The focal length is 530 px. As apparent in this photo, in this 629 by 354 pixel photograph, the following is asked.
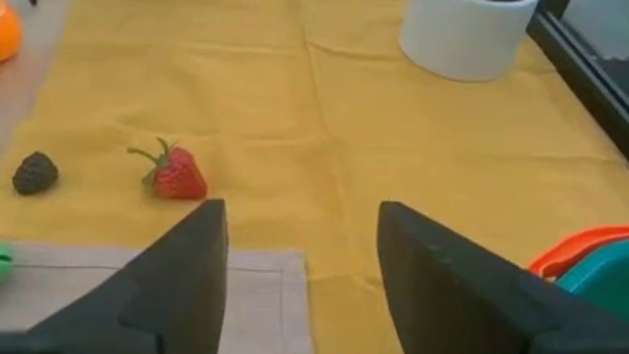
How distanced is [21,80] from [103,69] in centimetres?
6.2

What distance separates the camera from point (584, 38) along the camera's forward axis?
2.454 metres

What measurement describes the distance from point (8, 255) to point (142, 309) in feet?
0.744

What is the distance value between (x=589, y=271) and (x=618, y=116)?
10.47 inches

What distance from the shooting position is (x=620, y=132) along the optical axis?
0.438m

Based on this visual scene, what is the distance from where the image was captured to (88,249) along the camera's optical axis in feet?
0.942

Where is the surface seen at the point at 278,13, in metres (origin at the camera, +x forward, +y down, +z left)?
(0.505, -0.158, 0.035)

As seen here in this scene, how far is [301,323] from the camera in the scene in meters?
0.282

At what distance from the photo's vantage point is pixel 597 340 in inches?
2.43

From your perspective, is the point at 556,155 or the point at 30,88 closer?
the point at 30,88

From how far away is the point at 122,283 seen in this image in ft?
0.227

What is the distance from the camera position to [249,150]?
1.204 feet

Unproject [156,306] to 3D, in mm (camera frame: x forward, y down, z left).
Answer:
(66, 16, 20)

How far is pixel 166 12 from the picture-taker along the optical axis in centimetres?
47.8

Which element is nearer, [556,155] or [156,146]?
[156,146]

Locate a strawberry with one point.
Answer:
(177, 174)

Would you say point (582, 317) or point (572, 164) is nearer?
point (582, 317)

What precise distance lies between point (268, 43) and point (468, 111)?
17.8 cm

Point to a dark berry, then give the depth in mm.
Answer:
(36,174), 303 mm
